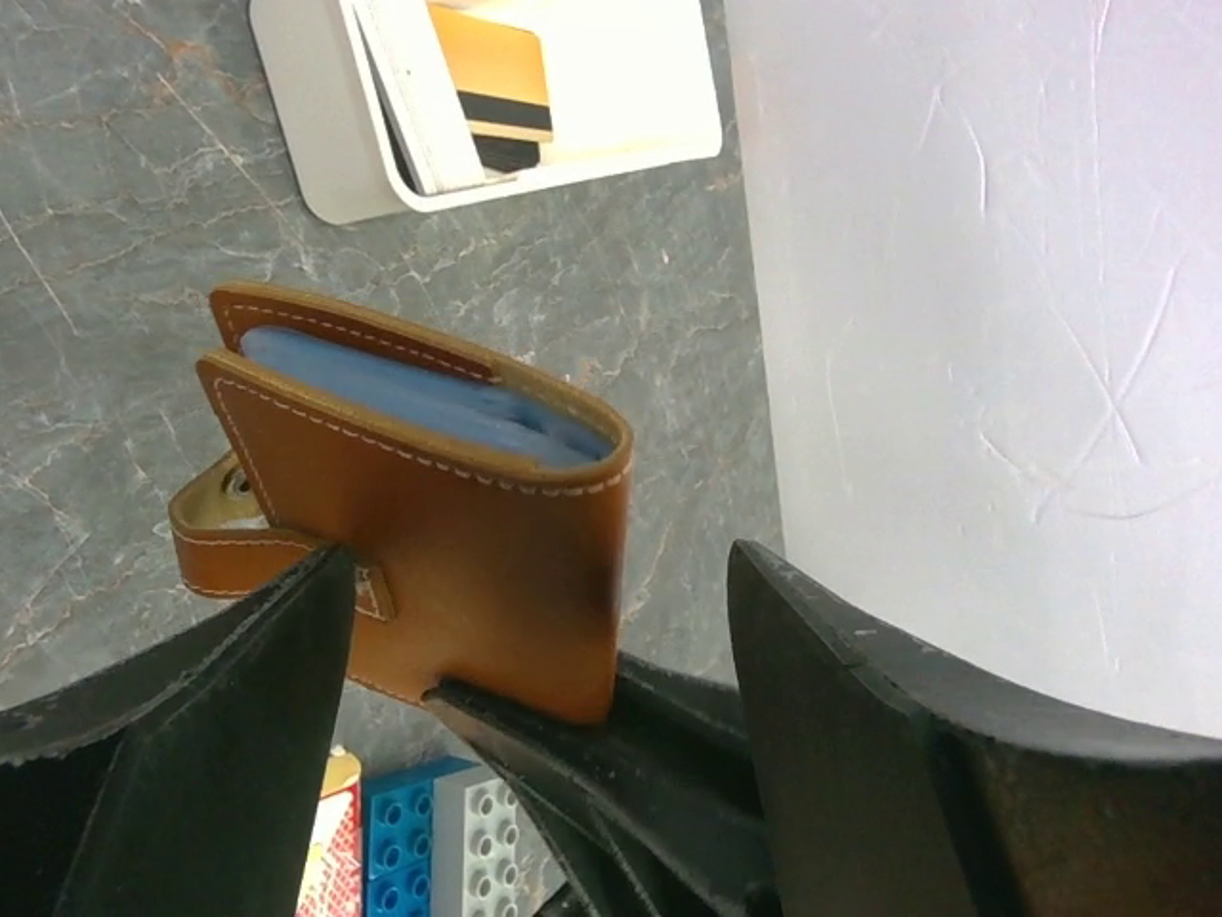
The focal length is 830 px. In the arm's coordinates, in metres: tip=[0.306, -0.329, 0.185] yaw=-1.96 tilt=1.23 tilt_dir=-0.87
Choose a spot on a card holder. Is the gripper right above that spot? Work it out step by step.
Card holder: at (451, 526)
Spot straight below the gripper: (96, 559)
Gap right in the picture ≈ -0.017 m, ignoring height (the point only appears right of the landing spot because of the viewpoint)
Gap up in the picture ≈ 0.007 m
Picture right, in the arm's axes = (cos(yaw), sin(yaw)) = (cos(-1.96), sin(-1.96)) = (-0.379, -0.925)
Picture up, in the arm's axes = (-sin(yaw), cos(yaw)) = (0.925, -0.379)
Move = gap right × picture right + gap up × picture up = -0.017 × (-0.379, -0.925) + 0.007 × (0.925, -0.379) = (0.013, 0.013) m
Goal = tip + move = (0.306, -0.329) + (0.013, 0.013) = (0.319, -0.316) m
Distance to move = √(0.013² + 0.013²) = 0.018 m
Lined up (within 0.02 m)? 0.018 < 0.02, so yes
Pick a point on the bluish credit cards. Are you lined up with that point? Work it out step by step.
Bluish credit cards: at (422, 390)
Spot straight below the gripper: (96, 559)
Gap right in the picture ≈ -0.022 m, ignoring height (the point only appears right of the landing spot because of the viewpoint)
Gap up in the picture ≈ 0.029 m
Picture right, in the arm's axes = (cos(yaw), sin(yaw)) = (cos(-1.96), sin(-1.96)) = (-0.379, -0.925)
Picture up, in the arm's axes = (-sin(yaw), cos(yaw)) = (0.925, -0.379)
Move = gap right × picture right + gap up × picture up = -0.022 × (-0.379, -0.925) + 0.029 × (0.925, -0.379) = (0.035, 0.009) m
Goal = tip + move = (0.306, -0.329) + (0.035, 0.009) = (0.341, -0.320) m
Distance to move = √(0.035² + 0.009²) = 0.036 m
Lined up (within 0.02 m)? 0.036 ≥ 0.02, so no
